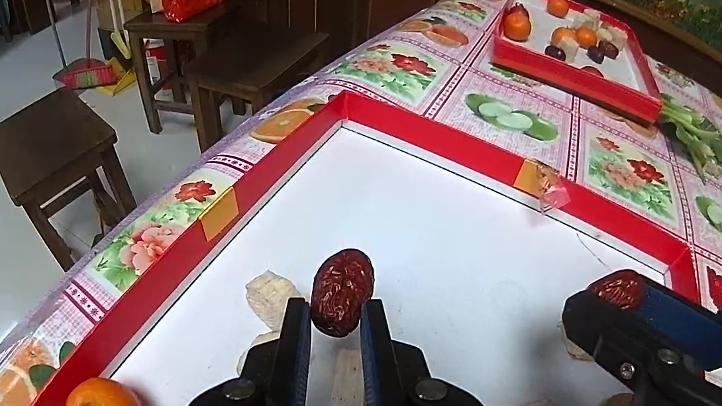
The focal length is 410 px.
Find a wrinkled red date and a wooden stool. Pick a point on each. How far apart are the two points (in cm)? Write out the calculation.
Wrinkled red date: at (344, 281), depth ≈ 11.1 cm
Wooden stool: at (46, 150), depth ≈ 59.9 cm
Gap across the image ≈ 53.4 cm
Depth gap = 59.9 - 11.1 = 48.8 cm
Distance = √(gap across the image² + depth gap²) = √(53.4² + 48.8²) = 72.3 cm
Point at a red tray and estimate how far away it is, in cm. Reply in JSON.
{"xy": [628, 90], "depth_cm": 28.0}
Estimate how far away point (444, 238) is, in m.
0.188
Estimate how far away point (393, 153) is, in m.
0.228
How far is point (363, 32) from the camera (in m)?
1.196
